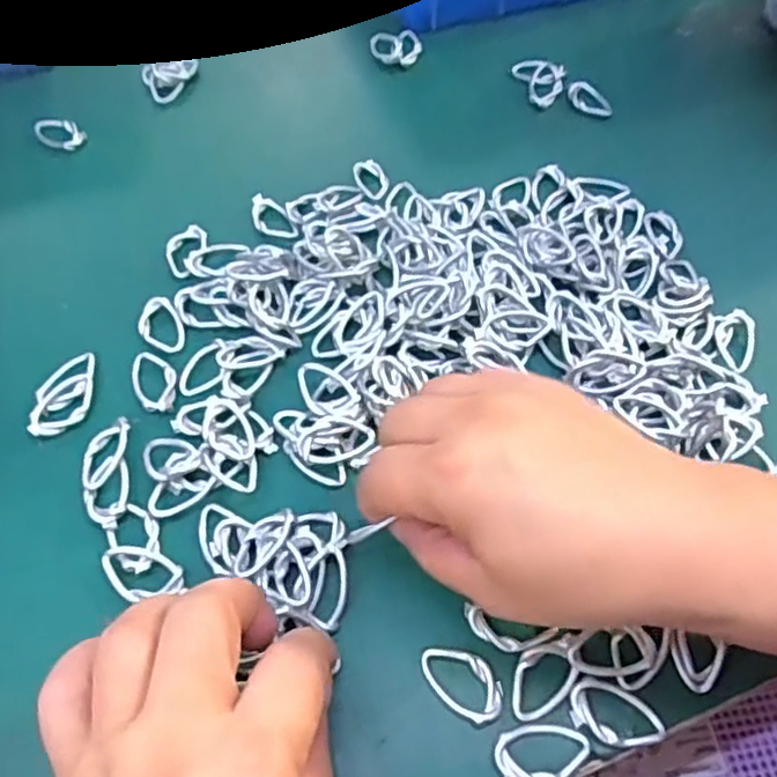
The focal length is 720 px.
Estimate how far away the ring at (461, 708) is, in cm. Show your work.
Opposite edges: (426, 649), (496, 719)
Real size: about 3.5 cm
Apparent size = sqrt((496 - 426)^2 + (719 - 649)^2) = 99 px
Depth = focal length * real size / apparent size = 720 * 3.5 / 99 = 25.5 cm
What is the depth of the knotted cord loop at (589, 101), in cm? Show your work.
Opposite edges: (570, 83), (606, 118)
Real size: about 3.0 cm
Apparent size = sqrt((606 - 570)^2 + (118 - 83)^2) = 50 px
Depth = focal length * real size / apparent size = 720 * 3.0 / 50 = 43.2 cm
